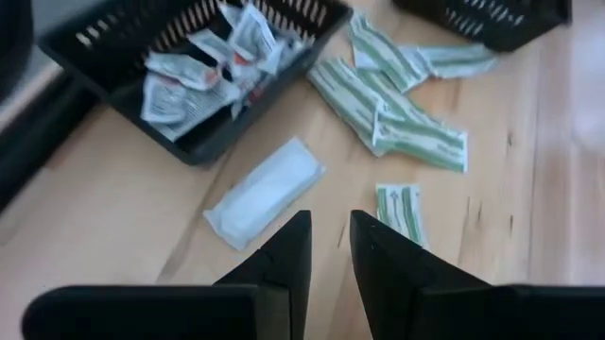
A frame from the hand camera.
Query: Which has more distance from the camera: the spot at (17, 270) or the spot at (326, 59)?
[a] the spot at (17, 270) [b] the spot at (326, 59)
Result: [b]
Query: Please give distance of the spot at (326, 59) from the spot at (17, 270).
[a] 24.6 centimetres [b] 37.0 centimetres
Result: [a]
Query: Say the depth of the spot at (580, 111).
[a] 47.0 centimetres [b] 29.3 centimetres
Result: [b]
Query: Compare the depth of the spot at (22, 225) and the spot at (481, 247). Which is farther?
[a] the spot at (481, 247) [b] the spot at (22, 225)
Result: [a]
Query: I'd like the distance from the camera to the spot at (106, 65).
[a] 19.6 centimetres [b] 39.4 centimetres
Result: [a]
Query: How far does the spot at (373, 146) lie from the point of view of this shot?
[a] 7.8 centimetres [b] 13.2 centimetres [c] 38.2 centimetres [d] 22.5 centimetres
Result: [d]
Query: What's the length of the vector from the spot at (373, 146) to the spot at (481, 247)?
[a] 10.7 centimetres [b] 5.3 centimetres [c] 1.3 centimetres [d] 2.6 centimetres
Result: [a]
